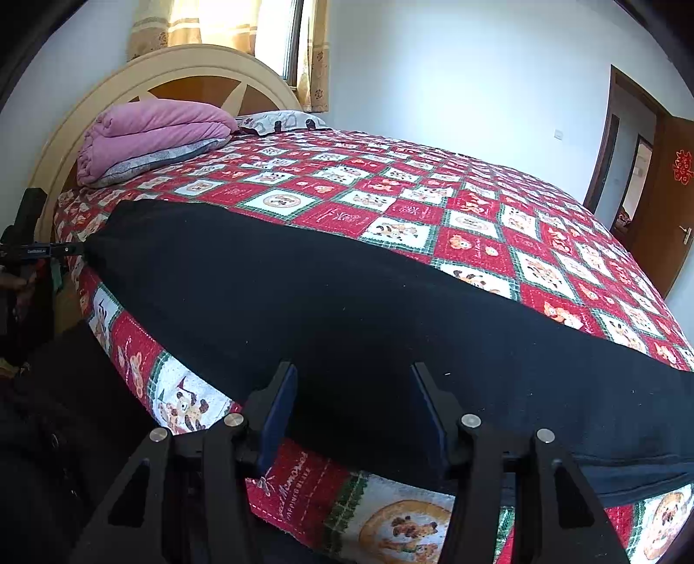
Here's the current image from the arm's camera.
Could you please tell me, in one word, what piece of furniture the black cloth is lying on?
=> Bed
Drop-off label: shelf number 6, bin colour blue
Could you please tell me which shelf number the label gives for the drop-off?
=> The label gives shelf number 6.
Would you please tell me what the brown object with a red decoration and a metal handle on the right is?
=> An open door
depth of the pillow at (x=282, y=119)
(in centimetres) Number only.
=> 108.0
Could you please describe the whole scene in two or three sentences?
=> A bedroom is seen from beside a bed with a red and white patterned cover, with a long piece of black cloth spread across it. Folded pink bedding and a pillow are near the curved headboard, and a brown door stands open on the right. Dark gripper jaws are visible at the bottom edge of the photo.
